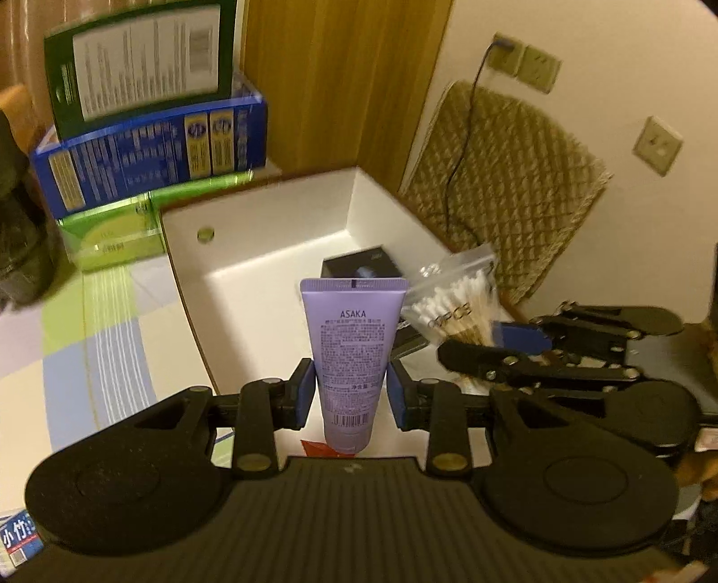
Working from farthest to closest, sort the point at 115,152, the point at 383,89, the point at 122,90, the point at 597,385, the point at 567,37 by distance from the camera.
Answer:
the point at 383,89, the point at 567,37, the point at 115,152, the point at 122,90, the point at 597,385

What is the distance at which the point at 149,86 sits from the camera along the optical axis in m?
0.233

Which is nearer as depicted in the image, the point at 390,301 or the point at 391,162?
the point at 390,301

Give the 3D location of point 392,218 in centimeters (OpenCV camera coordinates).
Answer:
(4.1, -7.8, 37.5)

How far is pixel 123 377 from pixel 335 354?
0.274 metres

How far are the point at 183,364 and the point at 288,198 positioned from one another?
0.699 ft

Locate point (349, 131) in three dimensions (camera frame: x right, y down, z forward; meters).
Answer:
(-0.015, -0.346, 0.686)

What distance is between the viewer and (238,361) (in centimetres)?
31.3

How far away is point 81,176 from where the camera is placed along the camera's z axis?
0.249 metres

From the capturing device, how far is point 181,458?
0.056 meters

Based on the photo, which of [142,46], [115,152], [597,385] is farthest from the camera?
[115,152]

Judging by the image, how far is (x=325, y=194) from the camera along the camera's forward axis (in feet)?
1.294

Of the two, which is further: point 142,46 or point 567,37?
point 567,37

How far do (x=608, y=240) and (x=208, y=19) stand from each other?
75.1 centimetres

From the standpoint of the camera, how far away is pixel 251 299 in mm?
366

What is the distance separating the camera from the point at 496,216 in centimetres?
67.3

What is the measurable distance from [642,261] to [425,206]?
53.6cm

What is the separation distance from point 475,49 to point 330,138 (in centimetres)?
40.6

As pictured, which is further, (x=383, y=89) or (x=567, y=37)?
(x=383, y=89)

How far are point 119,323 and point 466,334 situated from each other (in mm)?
353

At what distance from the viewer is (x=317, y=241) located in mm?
443

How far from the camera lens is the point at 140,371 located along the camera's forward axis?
281 millimetres

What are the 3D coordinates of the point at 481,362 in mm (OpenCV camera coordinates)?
(66, 39, 165)
